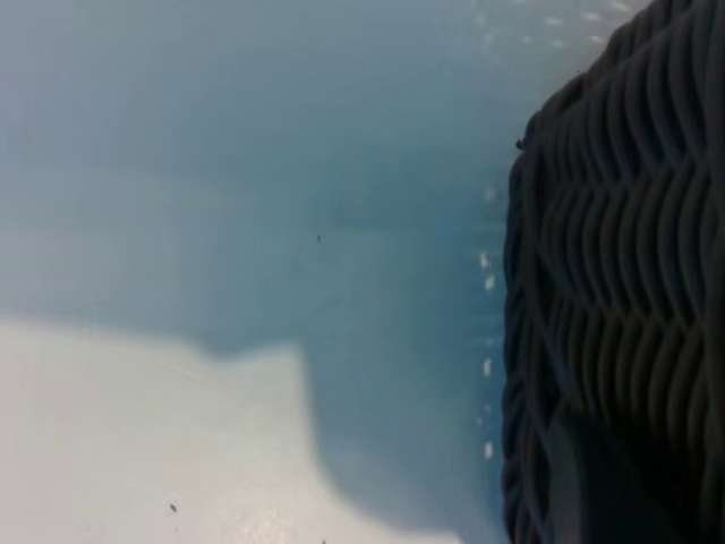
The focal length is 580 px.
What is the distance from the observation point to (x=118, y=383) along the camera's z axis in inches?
5.31

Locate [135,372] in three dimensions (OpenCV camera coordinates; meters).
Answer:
(-0.054, 0.027, 0.136)

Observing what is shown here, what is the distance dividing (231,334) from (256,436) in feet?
0.089

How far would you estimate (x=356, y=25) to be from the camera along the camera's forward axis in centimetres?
14.6

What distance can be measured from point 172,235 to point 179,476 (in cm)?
5.8

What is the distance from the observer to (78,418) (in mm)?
133

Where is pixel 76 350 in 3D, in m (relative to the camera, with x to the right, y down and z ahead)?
(-0.066, 0.021, 0.132)

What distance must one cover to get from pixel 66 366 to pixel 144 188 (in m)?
0.043

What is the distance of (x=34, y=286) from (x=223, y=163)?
49mm

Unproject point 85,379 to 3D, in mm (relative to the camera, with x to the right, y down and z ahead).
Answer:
(-64, 28, 133)

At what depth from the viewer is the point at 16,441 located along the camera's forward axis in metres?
0.130

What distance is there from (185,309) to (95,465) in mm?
41

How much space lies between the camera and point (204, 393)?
0.141 meters

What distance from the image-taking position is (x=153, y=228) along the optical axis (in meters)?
0.134

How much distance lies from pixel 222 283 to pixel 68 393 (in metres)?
0.041

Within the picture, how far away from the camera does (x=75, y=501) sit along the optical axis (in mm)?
135

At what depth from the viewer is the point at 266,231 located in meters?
0.142

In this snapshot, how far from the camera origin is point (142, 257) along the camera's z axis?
0.440ft
